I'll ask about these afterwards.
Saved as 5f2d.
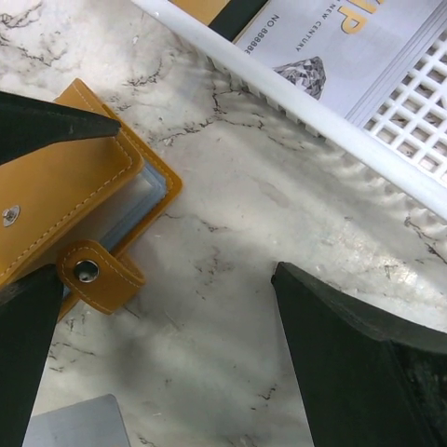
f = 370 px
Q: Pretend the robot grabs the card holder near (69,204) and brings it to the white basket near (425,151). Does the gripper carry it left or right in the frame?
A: right
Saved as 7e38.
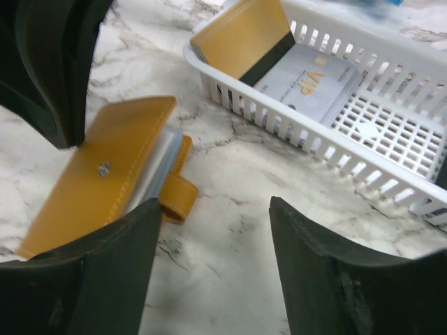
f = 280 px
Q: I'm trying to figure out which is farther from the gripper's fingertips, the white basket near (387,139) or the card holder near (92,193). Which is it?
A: the white basket
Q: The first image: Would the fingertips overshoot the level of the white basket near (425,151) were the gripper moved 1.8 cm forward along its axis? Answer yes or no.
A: no
